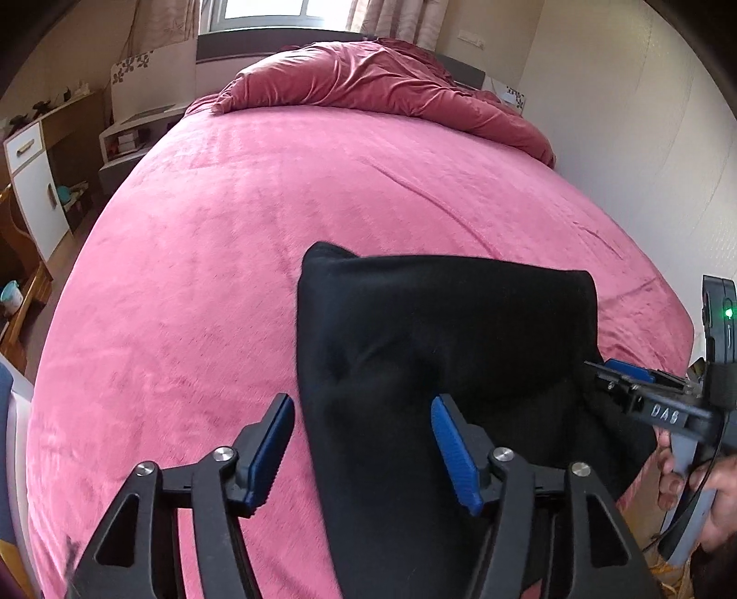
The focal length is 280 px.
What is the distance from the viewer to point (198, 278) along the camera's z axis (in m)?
0.22

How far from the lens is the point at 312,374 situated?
165 millimetres

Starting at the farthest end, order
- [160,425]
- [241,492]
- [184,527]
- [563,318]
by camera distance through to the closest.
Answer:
[563,318] → [160,425] → [184,527] → [241,492]

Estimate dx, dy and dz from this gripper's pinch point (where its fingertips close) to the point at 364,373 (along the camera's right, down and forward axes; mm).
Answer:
(1, -4, 26)

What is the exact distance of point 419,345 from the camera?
0.526ft

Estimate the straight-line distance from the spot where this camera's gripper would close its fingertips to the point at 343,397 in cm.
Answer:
2.5

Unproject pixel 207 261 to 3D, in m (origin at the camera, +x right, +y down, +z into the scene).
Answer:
(-0.147, -0.054, 0.235)

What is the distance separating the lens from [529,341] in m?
0.17

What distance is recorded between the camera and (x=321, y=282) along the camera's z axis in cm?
18.0

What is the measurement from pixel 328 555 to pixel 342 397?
9.7 centimetres

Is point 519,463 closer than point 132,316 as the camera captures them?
Yes

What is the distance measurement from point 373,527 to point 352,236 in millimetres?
260

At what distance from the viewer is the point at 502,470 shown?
0.06 metres

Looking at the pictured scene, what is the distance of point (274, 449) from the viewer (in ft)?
0.27

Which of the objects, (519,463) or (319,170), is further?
(319,170)

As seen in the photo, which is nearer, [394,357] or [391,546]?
[391,546]

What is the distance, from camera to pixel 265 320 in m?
0.21

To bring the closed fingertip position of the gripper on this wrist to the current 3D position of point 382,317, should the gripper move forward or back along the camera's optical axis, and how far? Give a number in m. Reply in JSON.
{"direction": "forward", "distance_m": 0.032}

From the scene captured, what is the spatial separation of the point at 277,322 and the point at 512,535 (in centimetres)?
19.8

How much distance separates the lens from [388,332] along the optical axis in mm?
161

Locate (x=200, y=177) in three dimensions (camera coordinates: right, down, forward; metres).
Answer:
(-0.253, -0.220, 0.345)

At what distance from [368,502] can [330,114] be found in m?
0.90

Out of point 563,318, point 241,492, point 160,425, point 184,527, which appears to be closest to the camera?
point 241,492

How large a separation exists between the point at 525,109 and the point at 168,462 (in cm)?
255.4

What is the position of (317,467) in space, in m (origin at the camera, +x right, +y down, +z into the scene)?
(-0.025, 0.081, 0.139)

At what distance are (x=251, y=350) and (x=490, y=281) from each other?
17.0 centimetres

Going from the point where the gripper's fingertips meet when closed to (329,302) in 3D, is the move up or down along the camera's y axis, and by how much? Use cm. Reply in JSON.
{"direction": "up", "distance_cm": 4.5}
